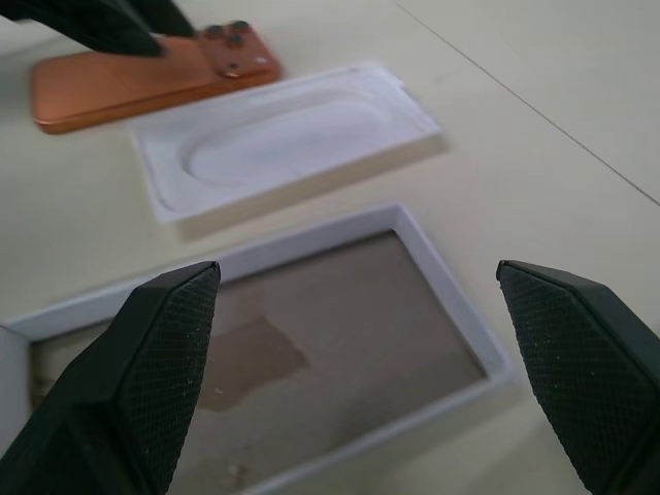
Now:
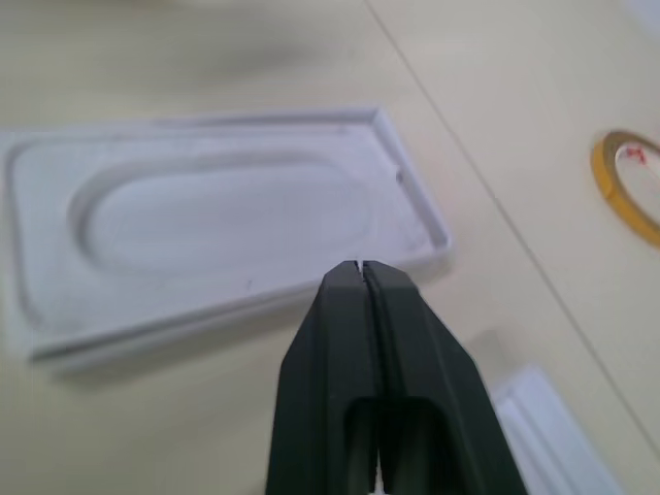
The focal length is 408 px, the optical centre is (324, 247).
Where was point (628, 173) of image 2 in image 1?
out of view
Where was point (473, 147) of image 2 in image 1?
[582, 127]
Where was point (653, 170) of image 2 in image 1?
out of view
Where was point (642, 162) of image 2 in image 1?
out of view
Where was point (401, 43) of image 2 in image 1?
[477, 52]
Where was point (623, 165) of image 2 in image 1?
out of view
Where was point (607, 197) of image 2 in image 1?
out of view
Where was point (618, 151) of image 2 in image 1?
out of view
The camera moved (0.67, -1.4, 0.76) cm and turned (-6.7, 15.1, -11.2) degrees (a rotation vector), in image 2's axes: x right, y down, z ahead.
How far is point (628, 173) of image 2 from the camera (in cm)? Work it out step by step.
Same point in image 1: out of view, so can't triangulate
Estimated depth ≈ 33.3 cm
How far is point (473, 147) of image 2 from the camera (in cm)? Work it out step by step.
Same point in image 1: (582, 127)
Lens distortion: small
With the camera's turn undone = (582, 127) rotated by (6.7, -15.1, 11.2) degrees = (477, 130)
Disparity in y = 130 − 147 = -17 px
Pixels from centre = 130 − 247 = -117 px
Depth = (focal length × move down − pixels from centre × move ahead) ÷ disparity = (408 × (-1.4) − (-117) × 0.76) ÷ (-17) = (-571.2 − (-88.92)) ÷ (-17) = -482.28 ÷ (-17) = 28.4 cm
